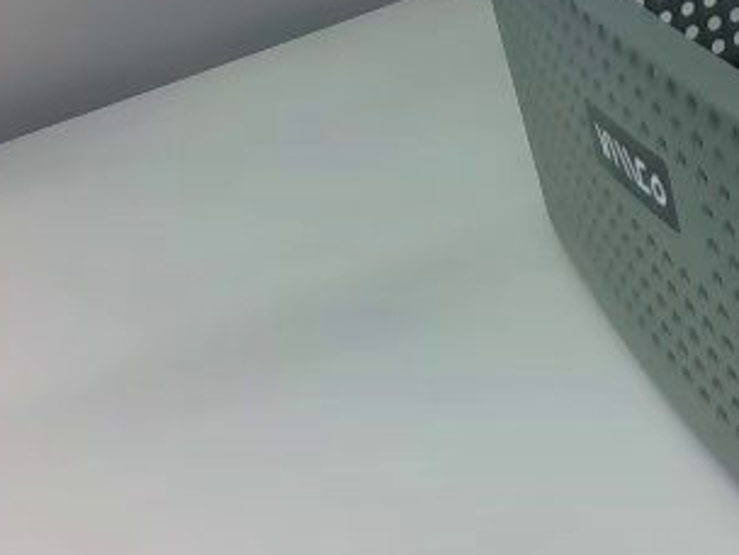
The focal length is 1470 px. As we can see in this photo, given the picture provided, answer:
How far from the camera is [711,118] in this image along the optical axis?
0.316m

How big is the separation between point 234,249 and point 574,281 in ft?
0.510

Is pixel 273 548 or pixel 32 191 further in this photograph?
pixel 32 191

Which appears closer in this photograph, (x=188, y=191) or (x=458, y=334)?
(x=458, y=334)

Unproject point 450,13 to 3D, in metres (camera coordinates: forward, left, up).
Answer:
(0.750, -0.041, 0.136)

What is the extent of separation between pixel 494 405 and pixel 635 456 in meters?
0.056

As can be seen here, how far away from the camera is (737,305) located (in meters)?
0.352

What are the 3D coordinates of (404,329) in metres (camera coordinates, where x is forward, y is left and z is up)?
(0.531, -0.013, -0.019)

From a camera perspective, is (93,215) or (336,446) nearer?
(336,446)

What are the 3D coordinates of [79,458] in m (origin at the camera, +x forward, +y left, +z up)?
(0.524, 0.099, -0.062)

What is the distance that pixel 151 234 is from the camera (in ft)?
2.099

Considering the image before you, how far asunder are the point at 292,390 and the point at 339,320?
0.039m

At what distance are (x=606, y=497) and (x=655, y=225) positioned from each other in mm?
90

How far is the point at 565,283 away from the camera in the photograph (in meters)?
0.527

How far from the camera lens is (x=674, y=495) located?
0.427 m

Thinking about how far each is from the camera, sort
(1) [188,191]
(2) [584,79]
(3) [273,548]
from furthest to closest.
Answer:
(1) [188,191]
(3) [273,548]
(2) [584,79]

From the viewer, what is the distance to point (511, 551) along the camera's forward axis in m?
0.429

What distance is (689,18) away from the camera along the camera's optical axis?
1.869 feet

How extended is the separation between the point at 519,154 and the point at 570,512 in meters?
0.215

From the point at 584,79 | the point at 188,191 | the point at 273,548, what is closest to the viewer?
the point at 584,79

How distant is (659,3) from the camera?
0.563 m

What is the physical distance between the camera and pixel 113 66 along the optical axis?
0.786 meters

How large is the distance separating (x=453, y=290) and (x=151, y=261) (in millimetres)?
145
